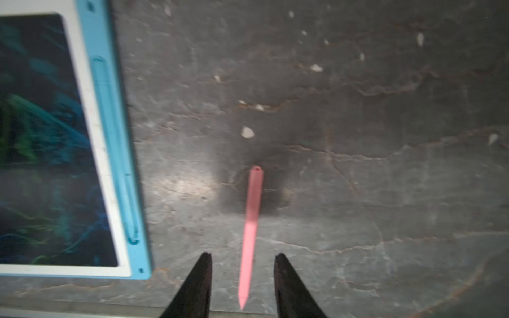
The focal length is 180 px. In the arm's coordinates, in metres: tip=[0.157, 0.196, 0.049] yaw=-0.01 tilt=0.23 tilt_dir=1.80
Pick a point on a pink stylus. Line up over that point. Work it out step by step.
Pink stylus: pixel (253, 201)
Going straight down, the gripper lands at: (251, 217)
Gap right in the image ≈ 0.001 m
Gap up in the image ≈ 0.012 m
Image right, in the arm's axes = (cos(yaw), sin(yaw)) = (cos(-0.01), sin(-0.01)) = (1.000, -0.010)
Image up, in the arm's axes = (-sin(yaw), cos(yaw)) = (0.010, 1.000)
Move = gap right × image right + gap up × image up = 0.001 × (1.000, -0.010) + 0.012 × (0.010, 1.000) = (0.001, 0.012) m
Goal = tip + move = (0.157, 0.196) + (0.001, 0.012) = (0.158, 0.208) m
Distance to move = √(0.001² + 0.012²) = 0.012 m
Lined up to begin with (within 0.02 m)? 0.012 < 0.02, so yes
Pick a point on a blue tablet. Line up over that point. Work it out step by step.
Blue tablet: pixel (73, 230)
Going straight down, the gripper lands at: (251, 217)
Gap right in the image ≈ -0.141 m
Gap up in the image ≈ -0.014 m
Image right, in the arm's axes = (cos(yaw), sin(yaw)) = (cos(-0.01), sin(-0.01)) = (1.000, -0.010)
Image up, in the arm's axes = (-sin(yaw), cos(yaw)) = (0.010, 1.000)
Move = gap right × image right + gap up × image up = -0.141 × (1.000, -0.010) + (-0.014) × (0.010, 1.000) = (-0.141, -0.013) m
Goal = tip + move = (0.157, 0.196) + (-0.141, -0.013) = (0.016, 0.183) m
Distance to move = √((-0.141)² + (-0.013)²) = 0.142 m
Lined up to begin with (within 0.02 m)? 0.142 ≥ 0.02, so no
